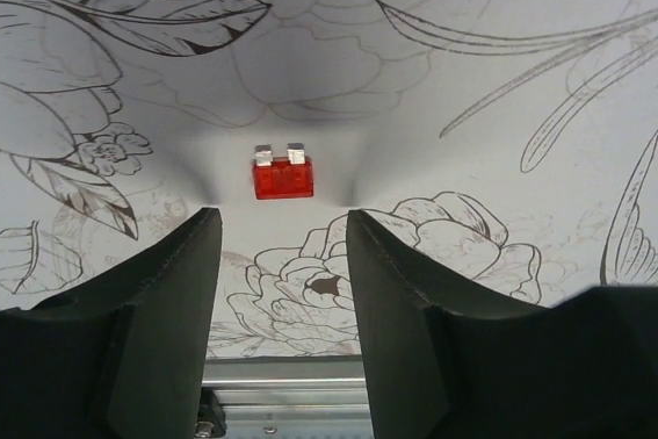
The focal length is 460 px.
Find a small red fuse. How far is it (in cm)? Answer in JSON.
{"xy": [280, 178], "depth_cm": 14.5}
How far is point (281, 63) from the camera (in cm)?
11.8
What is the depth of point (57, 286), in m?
0.20
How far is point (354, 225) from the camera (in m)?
0.13
